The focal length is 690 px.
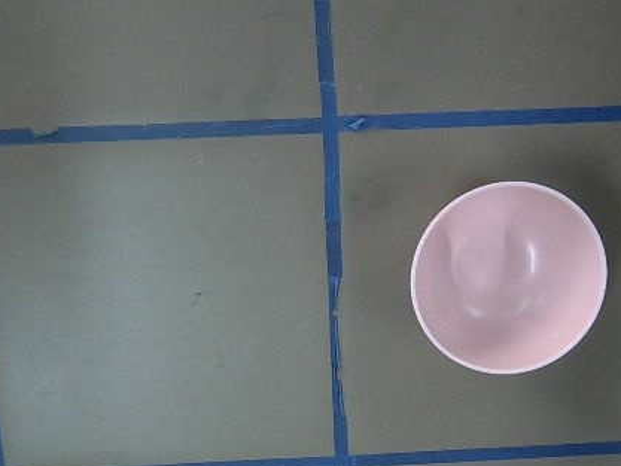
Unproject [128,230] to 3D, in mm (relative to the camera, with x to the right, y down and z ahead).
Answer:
(-118, -2, 464)

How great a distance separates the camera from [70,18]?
0.444 meters

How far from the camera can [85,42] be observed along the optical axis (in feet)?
1.464

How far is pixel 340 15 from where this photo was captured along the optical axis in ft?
1.432

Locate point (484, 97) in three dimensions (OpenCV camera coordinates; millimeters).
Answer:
(112, -87, 441)

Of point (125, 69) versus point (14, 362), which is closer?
point (125, 69)

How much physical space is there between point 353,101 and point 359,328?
15.0 centimetres

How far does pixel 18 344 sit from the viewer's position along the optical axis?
480 millimetres

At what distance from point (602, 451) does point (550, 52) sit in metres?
0.282

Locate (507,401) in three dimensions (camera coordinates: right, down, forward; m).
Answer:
(0.139, 0.119, 0.474)

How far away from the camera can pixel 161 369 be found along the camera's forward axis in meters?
0.479

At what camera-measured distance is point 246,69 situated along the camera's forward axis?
0.444 metres

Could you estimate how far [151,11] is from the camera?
441mm

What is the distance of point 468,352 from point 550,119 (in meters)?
0.159

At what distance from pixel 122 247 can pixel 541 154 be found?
281 millimetres

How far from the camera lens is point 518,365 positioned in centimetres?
41.7

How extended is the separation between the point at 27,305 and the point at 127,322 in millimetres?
66

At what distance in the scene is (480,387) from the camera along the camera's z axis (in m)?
0.473

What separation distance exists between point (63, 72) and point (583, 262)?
0.343 metres

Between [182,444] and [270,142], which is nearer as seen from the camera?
[270,142]
